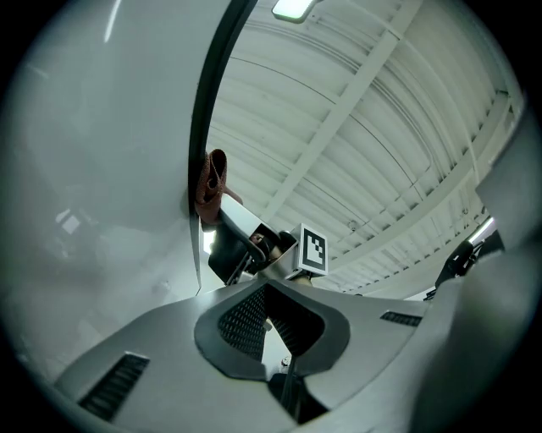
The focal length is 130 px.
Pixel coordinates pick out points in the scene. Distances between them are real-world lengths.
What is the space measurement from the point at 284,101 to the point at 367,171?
101.6cm

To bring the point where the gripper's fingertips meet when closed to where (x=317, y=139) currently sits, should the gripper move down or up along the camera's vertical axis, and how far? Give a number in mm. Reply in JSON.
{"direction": "up", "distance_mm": 682}

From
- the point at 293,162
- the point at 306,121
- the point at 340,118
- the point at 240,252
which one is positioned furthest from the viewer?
the point at 293,162

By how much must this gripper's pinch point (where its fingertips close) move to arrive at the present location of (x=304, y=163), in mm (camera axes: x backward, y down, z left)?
(-1019, -512, -331)

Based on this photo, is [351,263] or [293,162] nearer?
[293,162]

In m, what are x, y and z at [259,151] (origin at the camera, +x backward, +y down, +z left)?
(-1.248, -0.629, 0.086)

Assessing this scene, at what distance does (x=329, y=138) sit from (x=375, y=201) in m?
0.922

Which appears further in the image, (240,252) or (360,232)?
(360,232)

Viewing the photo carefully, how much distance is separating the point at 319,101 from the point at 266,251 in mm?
1235

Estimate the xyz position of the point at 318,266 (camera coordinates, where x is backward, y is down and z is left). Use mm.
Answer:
(-159, 73, -69)

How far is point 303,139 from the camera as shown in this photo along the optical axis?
3.472ft

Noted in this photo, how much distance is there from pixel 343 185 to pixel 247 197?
3.817 feet

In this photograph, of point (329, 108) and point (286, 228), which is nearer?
point (329, 108)

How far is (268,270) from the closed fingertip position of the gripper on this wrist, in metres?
0.040

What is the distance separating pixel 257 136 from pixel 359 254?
206.1 cm

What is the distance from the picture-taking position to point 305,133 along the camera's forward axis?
101.6 cm

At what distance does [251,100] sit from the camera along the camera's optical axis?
36.77 inches

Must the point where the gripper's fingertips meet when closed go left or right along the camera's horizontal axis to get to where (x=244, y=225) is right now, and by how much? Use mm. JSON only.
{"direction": "left", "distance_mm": 38}

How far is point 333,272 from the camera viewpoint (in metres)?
2.010

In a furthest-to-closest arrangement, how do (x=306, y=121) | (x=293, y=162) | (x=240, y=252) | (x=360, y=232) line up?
(x=360, y=232), (x=293, y=162), (x=306, y=121), (x=240, y=252)

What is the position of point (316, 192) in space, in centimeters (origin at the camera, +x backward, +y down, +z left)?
(-136.7, -22.6, -53.6)

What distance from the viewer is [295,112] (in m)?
0.919

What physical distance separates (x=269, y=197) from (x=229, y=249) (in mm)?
1428

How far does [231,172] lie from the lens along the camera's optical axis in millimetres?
1504

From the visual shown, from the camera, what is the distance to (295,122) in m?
0.975

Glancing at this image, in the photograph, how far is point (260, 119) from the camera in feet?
3.402

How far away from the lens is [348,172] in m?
1.123
